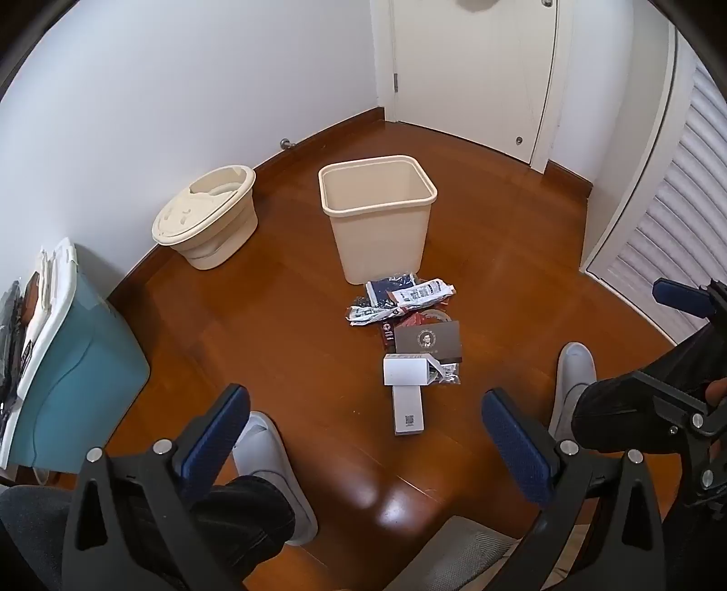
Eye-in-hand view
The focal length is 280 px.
Suppose the picture is shown in a mirror. Does the beige mop bucket located at (204, 218) then appear on the right?
Answer: yes
To describe the long white box located at (408, 408) compared to the open-topped beige waste bin located at (376, 218) in real life, which word is accurate, smaller or bigger?
Answer: smaller
